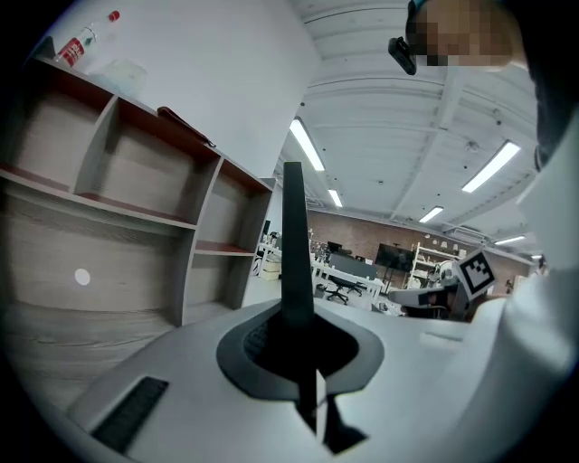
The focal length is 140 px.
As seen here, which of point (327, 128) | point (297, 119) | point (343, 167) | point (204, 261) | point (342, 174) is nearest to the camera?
point (204, 261)

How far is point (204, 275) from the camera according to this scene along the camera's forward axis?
491mm

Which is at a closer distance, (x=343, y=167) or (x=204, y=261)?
(x=204, y=261)

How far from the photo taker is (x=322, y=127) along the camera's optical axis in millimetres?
1934

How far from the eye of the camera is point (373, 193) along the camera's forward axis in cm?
350.6

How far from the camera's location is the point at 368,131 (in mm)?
1693

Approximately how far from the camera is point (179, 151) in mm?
324

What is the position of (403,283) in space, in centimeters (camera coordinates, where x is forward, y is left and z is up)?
(373.2, -388.8, -181.2)

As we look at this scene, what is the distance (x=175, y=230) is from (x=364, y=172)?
346.6cm

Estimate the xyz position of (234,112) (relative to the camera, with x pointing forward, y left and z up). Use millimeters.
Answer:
(428, 228, 483)

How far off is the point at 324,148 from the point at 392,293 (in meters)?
2.93

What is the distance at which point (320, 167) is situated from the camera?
247.5 centimetres

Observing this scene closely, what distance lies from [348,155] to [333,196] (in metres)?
1.48

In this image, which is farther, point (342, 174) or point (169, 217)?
point (342, 174)

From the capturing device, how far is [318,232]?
5020mm

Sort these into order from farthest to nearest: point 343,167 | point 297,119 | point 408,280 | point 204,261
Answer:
point 408,280 → point 343,167 → point 297,119 → point 204,261

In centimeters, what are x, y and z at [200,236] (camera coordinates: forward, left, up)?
(45.7, 33.9, -2.1)

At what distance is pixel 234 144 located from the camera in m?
0.48

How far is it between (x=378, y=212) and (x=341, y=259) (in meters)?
3.14

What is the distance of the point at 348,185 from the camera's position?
3647mm

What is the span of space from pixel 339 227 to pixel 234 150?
188.74 inches

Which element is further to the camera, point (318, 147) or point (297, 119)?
point (318, 147)

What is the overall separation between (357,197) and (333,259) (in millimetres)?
2776
